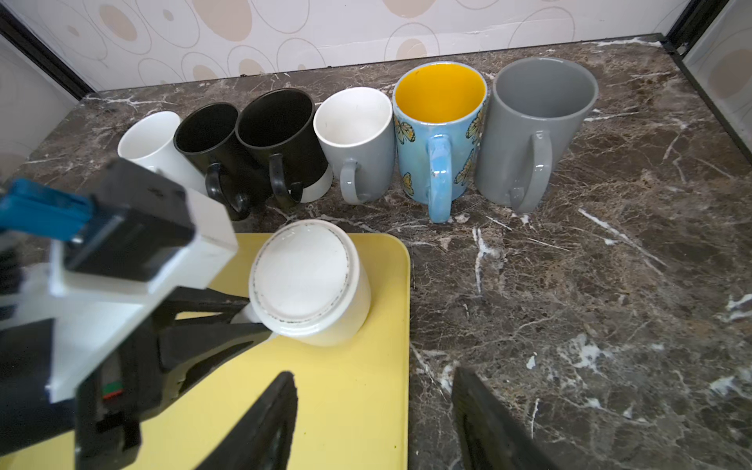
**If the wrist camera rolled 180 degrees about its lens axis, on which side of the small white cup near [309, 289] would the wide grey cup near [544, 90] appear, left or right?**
Left

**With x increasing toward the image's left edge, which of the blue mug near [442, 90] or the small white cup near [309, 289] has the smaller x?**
The blue mug

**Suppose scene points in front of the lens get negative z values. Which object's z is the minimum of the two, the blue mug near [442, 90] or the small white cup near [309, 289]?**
The blue mug

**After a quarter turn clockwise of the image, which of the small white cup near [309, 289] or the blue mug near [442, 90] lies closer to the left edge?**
The small white cup

